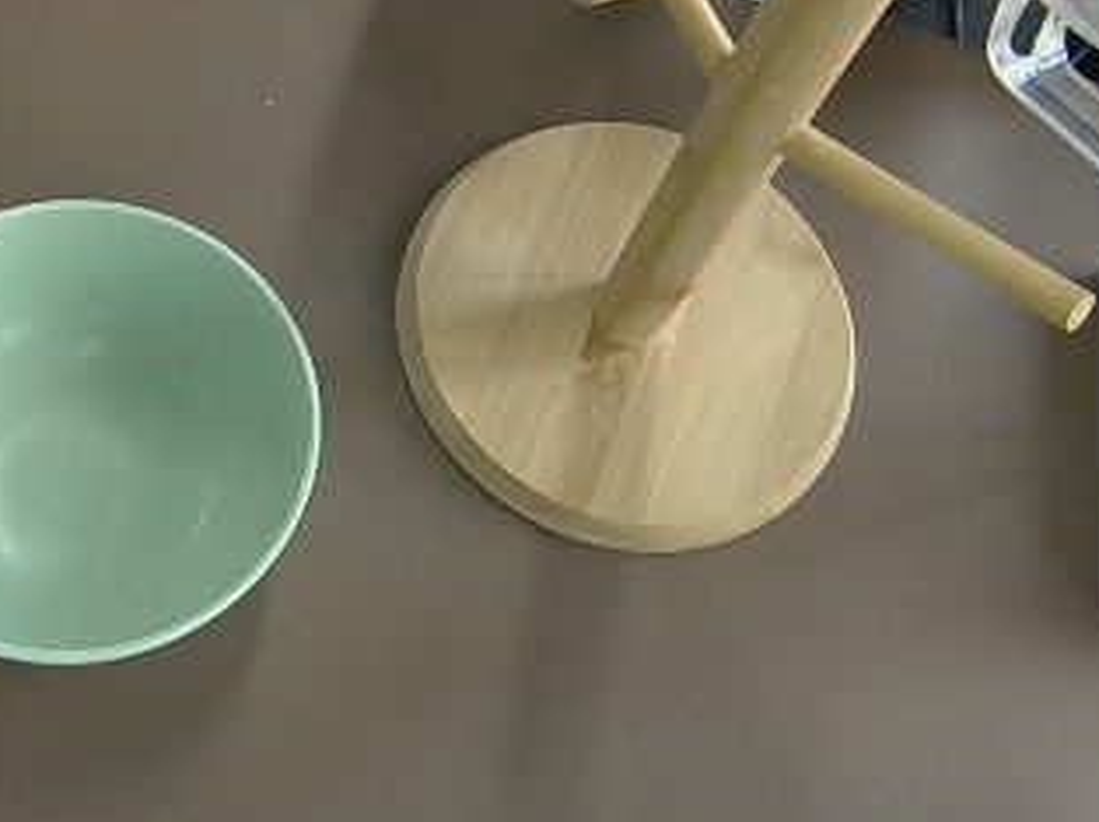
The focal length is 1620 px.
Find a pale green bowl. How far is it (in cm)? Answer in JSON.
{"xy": [75, 393], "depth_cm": 48.7}
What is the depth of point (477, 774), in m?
0.463
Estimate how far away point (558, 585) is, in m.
0.491
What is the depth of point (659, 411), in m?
0.509
